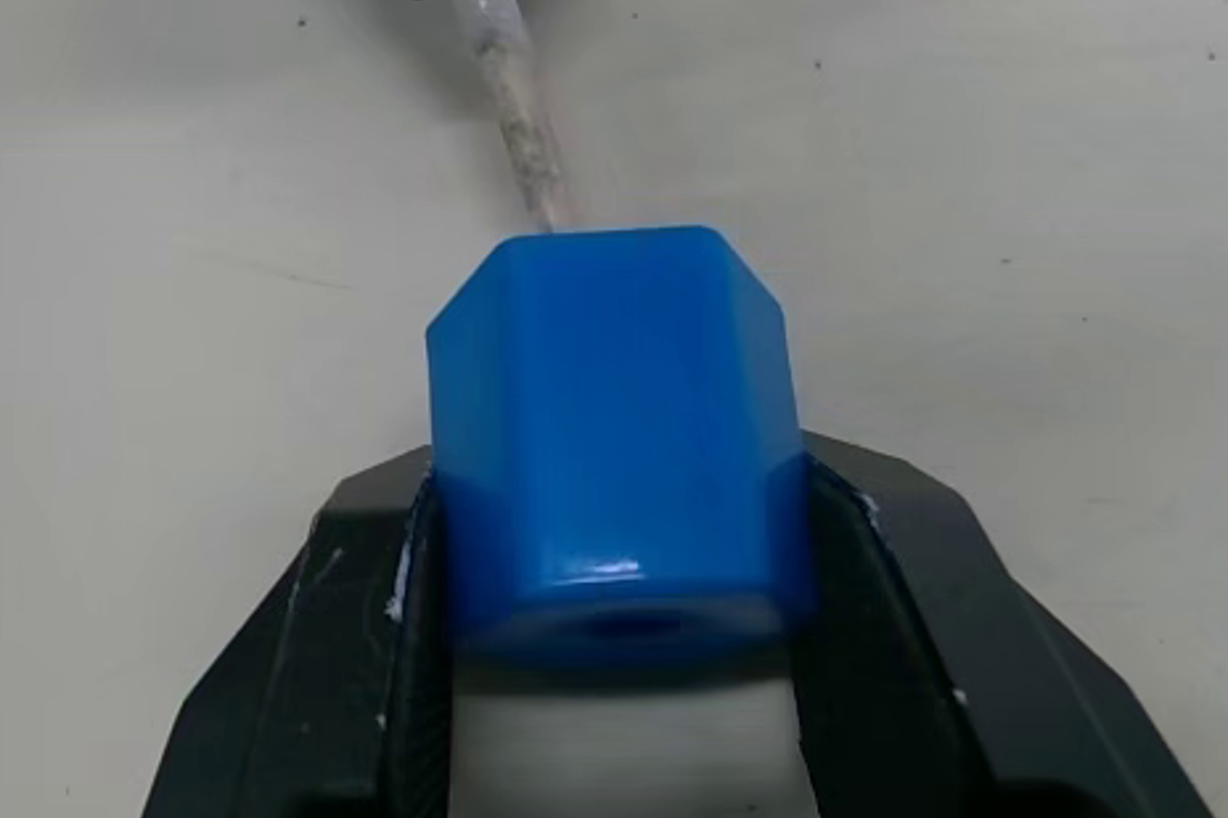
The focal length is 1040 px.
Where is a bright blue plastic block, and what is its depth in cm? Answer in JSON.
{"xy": [620, 454], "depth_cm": 7.6}
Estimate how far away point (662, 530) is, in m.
0.073
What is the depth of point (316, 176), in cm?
12.3
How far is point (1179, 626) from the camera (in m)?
0.092
